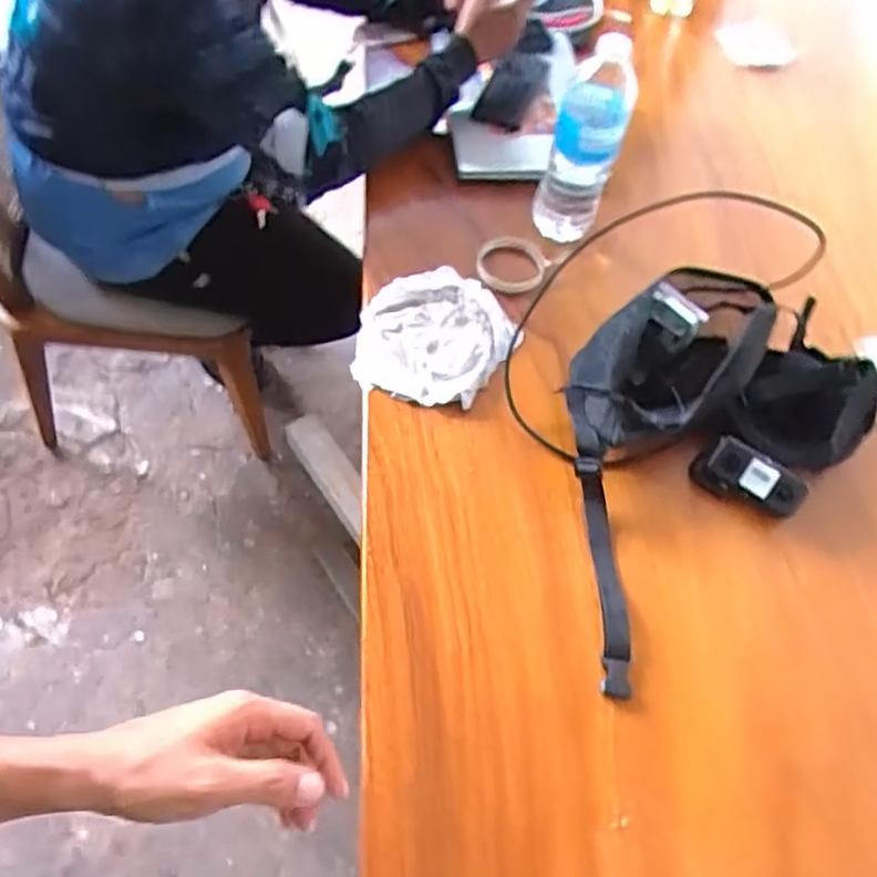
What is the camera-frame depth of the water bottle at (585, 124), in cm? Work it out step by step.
Edges: (621, 33), (552, 242)
Actual size parallel to the image plane ~ 25.5 cm
Size in the image = sqrt((621 - 552)**2 + (242 - 33)**2) = 220 px
Focal length ~ 740 px
Depth = focal length * actual size / size in the image = 740 * 25.5 / 220 = 85.8 cm
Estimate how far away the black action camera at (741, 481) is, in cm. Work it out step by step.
Edges: (700, 451), (798, 509)
Actual size parallel to the image plane ~ 12.0 cm
Size in the image = sqrt((798 - 700)**2 + (509 - 451)**2) = 114 px
Depth = focal length * actual size / size in the image = 740 * 12.0 / 114 = 77.9 cm
